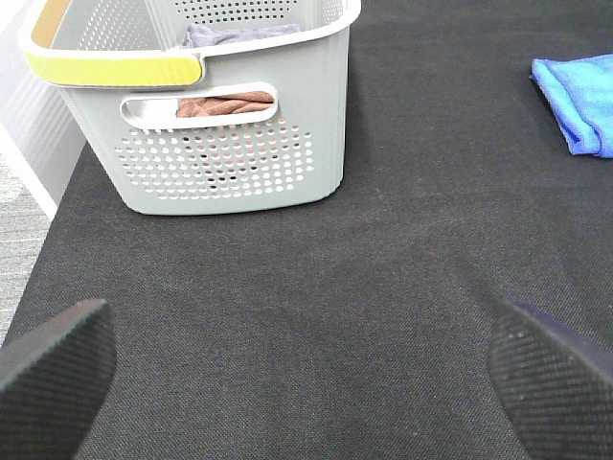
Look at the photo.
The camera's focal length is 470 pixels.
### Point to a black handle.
I can't see the black handle here.

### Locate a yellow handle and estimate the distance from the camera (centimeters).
<114, 66>, 30.7 cm

